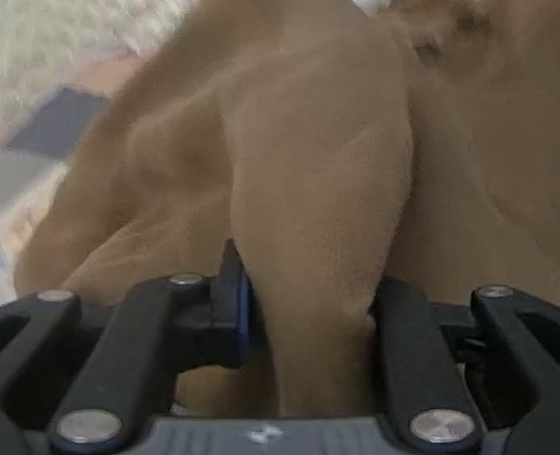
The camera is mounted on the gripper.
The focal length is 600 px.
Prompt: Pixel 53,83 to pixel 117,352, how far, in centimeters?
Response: Looks like 113.5 cm.

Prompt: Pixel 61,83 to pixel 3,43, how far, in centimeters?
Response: Looks like 14.1 cm.

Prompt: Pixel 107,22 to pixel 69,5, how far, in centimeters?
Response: Looks like 9.2 cm.

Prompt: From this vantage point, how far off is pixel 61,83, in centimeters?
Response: Its depth is about 109.9 cm.

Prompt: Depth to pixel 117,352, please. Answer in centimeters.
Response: Roughly 7.7 cm from the viewpoint.

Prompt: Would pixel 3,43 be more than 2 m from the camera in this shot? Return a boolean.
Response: false

